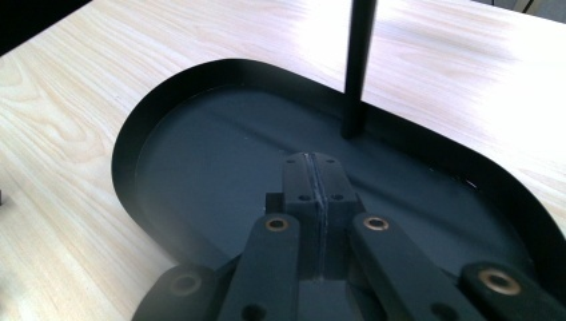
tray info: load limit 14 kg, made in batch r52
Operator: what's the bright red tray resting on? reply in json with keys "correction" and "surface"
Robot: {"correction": "the tray is dark, not bright red", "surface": "a light wood-grain surface"}
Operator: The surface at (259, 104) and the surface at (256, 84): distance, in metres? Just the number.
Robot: 0.023
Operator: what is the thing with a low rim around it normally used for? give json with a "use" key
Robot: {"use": "holding or carrying small items"}
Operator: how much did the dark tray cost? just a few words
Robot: can't tell from the photo
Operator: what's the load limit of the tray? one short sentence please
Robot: the tray's load limit is 14 kg.
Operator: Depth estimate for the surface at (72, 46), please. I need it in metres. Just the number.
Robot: 0.345
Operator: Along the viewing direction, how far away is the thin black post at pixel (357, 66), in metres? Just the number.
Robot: 0.166
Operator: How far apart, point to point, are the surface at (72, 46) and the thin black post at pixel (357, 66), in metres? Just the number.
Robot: 0.354
